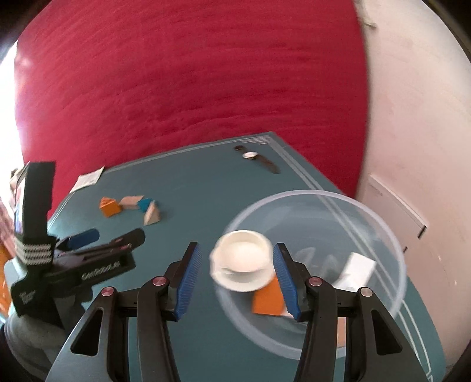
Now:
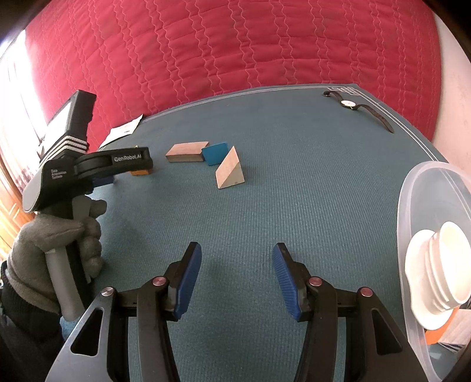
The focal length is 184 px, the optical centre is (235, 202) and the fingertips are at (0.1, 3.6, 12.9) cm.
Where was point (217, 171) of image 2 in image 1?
[145, 215]
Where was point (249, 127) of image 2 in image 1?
[170, 183]
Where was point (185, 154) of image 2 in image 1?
[128, 205]
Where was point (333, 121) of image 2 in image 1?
[233, 171]
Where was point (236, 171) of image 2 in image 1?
[155, 214]
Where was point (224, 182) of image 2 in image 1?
[147, 221]
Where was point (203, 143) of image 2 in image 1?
[140, 197]
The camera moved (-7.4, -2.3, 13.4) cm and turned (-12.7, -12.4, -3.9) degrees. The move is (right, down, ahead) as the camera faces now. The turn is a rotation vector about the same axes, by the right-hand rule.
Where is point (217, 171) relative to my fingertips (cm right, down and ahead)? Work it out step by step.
Match in image 1: (145, 215)
Lens distortion: too large to triangulate
Estimated depth ≈ 19.4 cm
Right of the camera = (x − centre x) × depth / focal length = (217 − 235) × 19.4 / 184 = -1.9 cm
Down from the camera = (y − centre y) × depth / focal length = (171 − 202) × 19.4 / 184 = -3.3 cm
From the fingertips = (right, down, depth) − fingertips = (-1.9, -3.3, 19.4) − (0.1, 3.6, 12.9) = (-2.0, -6.9, 6.5) cm
Would the fingertips close on that exact spot? no
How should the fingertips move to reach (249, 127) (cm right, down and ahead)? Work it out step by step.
Match in image 1: (170, 183)
Lens distortion: too large to triangulate
Estimated depth ≈ 26.4 cm
Right of the camera ≈ 2.1 cm
Down from the camera ≈ -11.6 cm
From the fingertips = (right, down, depth) − fingertips = (2.1, -11.6, 26.4) − (0.1, 3.6, 12.9) = (2.0, -15.2, 13.5) cm
Would the fingertips close on that exact spot? no
